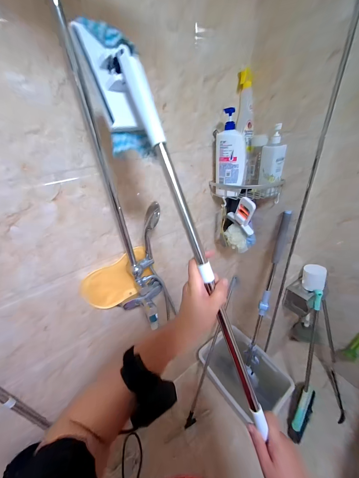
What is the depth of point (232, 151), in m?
0.63
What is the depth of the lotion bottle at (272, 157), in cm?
64.8
